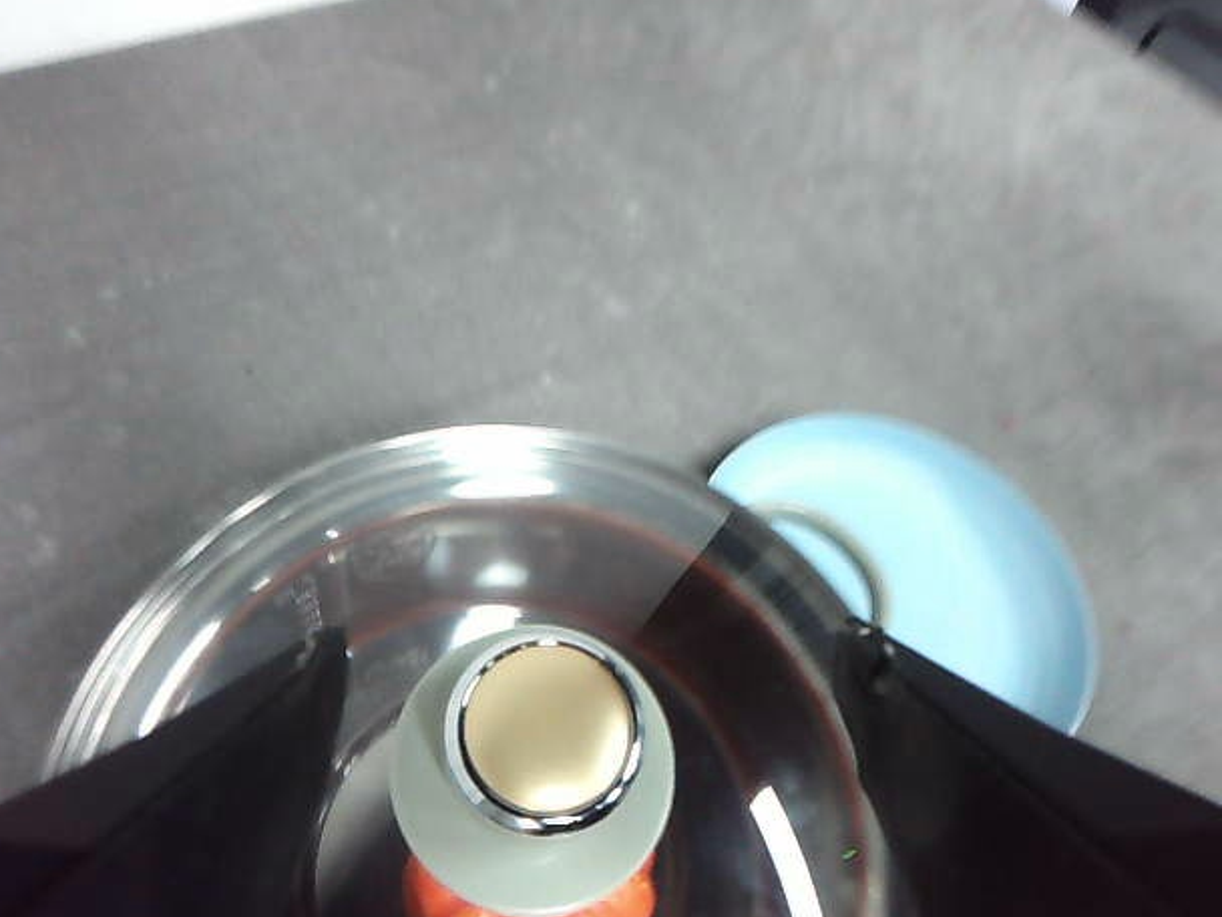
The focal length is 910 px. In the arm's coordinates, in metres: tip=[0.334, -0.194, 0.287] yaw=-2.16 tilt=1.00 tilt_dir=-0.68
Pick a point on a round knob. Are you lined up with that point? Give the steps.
Round knob: at (543, 735)
Where the gripper would land if lowered vertically: (545, 813)
Offset right in the image: about 0.000 m
Offset up in the image: about 0.017 m
Image right, in the arm's axes = (cos(yaw), sin(yaw)) = (cos(-2.16), sin(-2.16)) = (-0.556, -0.831)
Image up, in the arm's axes = (-sin(yaw), cos(yaw)) = (0.831, -0.556)
Move = offset right * image right + offset up * image up = 0.000 * (-0.556, -0.831) + 0.017 * (0.831, -0.556) = (0.014, -0.009) m
Goal = tip + move = (0.334, -0.194) + (0.014, -0.009) = (0.348, -0.203) m
Distance to move = sqrt(0.014^2 + (-0.009)^2) = 0.017 m
Lined up (within 0.02 m)? 0.017 < 0.02, so yes
